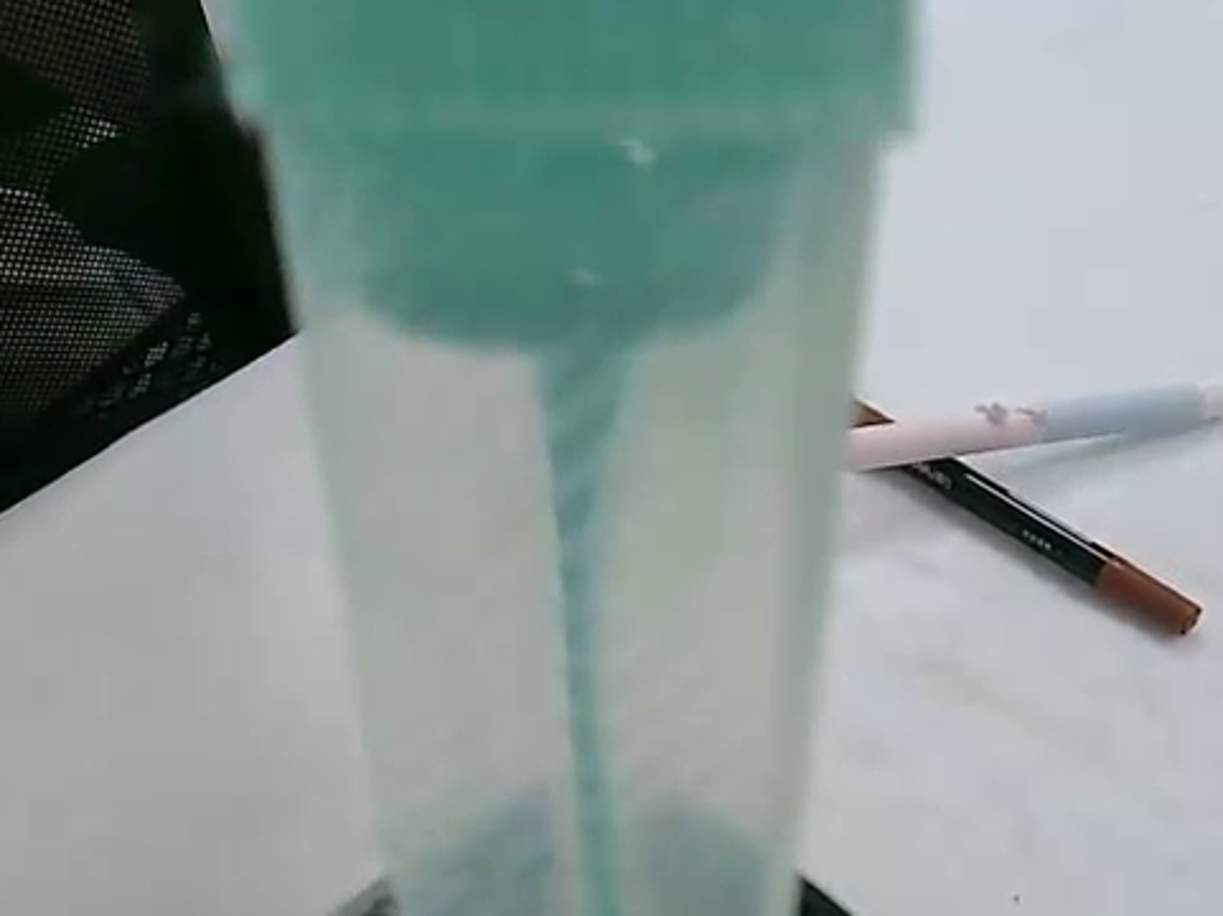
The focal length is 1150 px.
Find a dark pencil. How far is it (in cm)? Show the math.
Position in the image: (952, 479)
Endpoints: (919, 463), (1194, 623)
Span in pixels = √((1194 - 919)² + (623 - 463)²) = 318 px
Actual span ≈ 8.7 cm
Depth = focal length × actual span / span in pixels = 1150 × 8.7 / 318 = 31.5 cm
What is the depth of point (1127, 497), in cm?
31.7
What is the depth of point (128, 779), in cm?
30.3
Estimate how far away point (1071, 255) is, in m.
0.396
